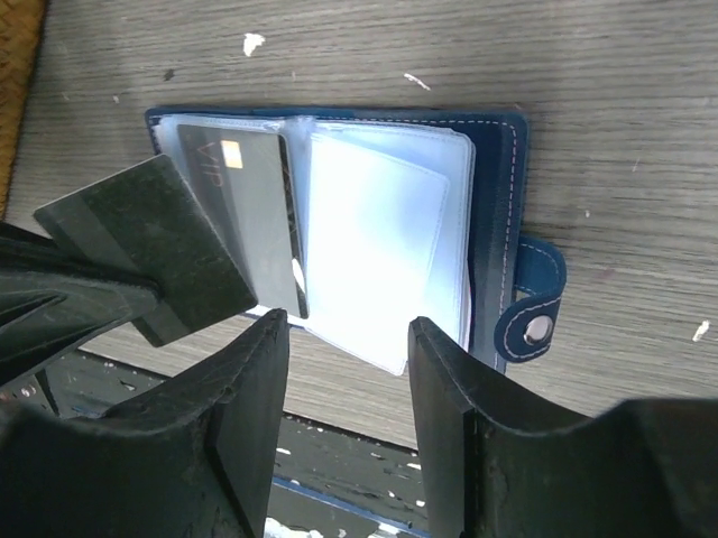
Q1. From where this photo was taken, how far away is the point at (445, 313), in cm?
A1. Approximately 17.3 centimeters.

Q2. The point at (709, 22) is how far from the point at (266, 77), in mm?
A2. They're about 138 millimeters apart.

